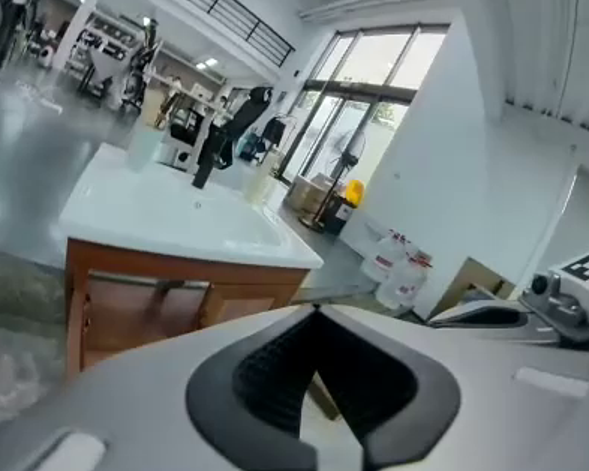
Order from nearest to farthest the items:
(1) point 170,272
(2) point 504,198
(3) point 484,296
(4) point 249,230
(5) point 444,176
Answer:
(1) point 170,272
(4) point 249,230
(3) point 484,296
(2) point 504,198
(5) point 444,176

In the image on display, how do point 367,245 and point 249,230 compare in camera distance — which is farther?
point 367,245

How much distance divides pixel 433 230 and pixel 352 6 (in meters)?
5.189

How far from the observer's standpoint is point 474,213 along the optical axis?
83.15 inches

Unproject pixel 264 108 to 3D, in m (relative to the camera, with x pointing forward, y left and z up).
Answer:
(1.676, 0.263, 1.036)

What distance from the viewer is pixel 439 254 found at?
92.70 inches

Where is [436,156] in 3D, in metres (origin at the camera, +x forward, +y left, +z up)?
(2.458, -1.833, 0.974)

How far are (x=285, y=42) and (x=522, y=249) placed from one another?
22.914 feet

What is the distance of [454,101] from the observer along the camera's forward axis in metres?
2.278

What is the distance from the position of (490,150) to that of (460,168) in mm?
431

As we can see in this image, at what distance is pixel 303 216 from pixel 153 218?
281.5cm

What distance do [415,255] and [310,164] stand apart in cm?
294.1

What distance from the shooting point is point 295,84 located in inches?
192.93

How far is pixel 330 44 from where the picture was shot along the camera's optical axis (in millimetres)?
4591

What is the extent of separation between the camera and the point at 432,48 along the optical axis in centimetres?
276.9

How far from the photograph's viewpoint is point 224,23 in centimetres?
397.3

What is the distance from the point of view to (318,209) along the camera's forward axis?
3076 millimetres

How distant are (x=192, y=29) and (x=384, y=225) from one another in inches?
235.46

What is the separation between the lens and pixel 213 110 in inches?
48.38

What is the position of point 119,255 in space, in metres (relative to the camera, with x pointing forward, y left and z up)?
(0.322, 0.281, -0.040)

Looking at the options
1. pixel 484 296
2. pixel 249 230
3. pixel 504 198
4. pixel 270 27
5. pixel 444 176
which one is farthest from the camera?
pixel 270 27

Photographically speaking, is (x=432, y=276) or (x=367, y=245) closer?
(x=432, y=276)

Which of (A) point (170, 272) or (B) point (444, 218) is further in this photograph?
(B) point (444, 218)
